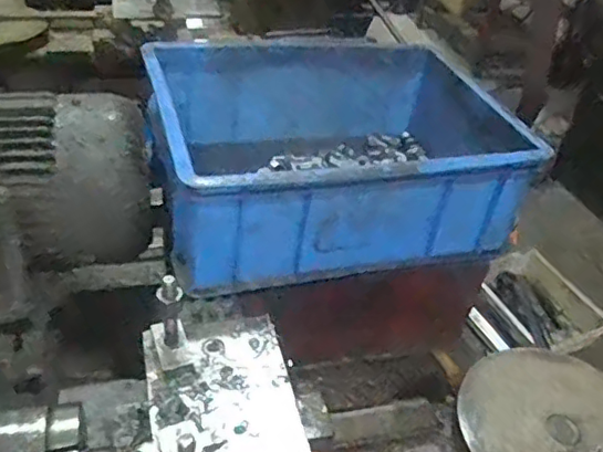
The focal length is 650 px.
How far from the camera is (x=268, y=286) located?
26.44 inches

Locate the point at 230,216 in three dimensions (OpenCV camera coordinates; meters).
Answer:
(-0.066, -0.009, 0.599)

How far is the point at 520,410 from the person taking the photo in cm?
59.9

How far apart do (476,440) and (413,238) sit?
22.5 centimetres

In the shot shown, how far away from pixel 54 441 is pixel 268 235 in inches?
11.20

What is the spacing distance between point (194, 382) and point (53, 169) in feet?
0.903

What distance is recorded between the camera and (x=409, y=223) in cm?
69.3

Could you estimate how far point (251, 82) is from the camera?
0.865 m

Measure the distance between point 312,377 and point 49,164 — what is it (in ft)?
1.277

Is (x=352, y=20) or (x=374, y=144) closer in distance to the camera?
(x=374, y=144)

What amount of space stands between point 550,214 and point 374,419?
1.984m

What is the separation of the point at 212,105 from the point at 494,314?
480 mm

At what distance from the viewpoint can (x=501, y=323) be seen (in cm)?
88.5

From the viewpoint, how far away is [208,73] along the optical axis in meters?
0.839

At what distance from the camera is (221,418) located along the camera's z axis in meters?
0.506

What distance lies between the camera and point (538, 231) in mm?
2258

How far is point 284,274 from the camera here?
2.211ft

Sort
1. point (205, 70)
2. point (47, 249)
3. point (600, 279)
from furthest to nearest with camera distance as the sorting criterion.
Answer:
point (600, 279), point (205, 70), point (47, 249)

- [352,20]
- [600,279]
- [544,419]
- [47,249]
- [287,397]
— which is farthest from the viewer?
[600,279]

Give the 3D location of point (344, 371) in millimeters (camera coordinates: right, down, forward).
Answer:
(54, 181, 803)

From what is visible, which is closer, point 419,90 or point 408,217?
point 408,217

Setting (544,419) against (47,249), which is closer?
(544,419)

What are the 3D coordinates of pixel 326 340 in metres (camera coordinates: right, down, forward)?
(0.032, 0.143, 0.806)
